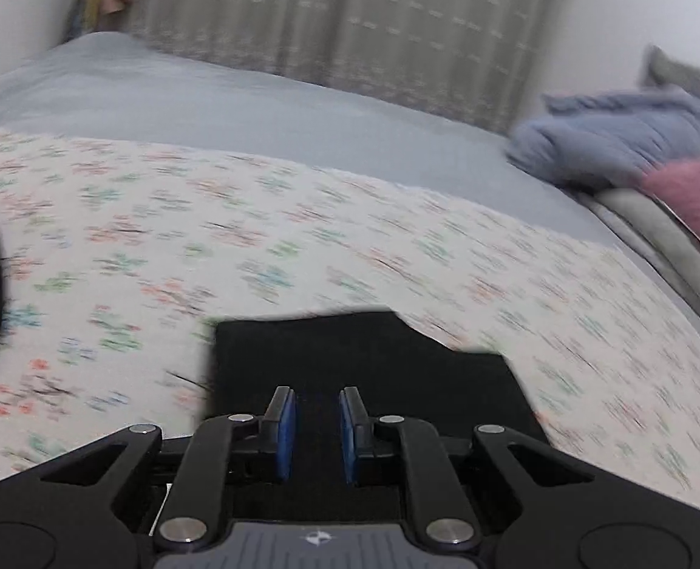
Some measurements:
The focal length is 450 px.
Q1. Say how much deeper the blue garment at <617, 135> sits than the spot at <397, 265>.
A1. Around 507 mm.

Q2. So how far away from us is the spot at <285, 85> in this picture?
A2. Around 1115 mm.

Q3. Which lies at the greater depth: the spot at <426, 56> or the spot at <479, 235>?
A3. The spot at <426, 56>.

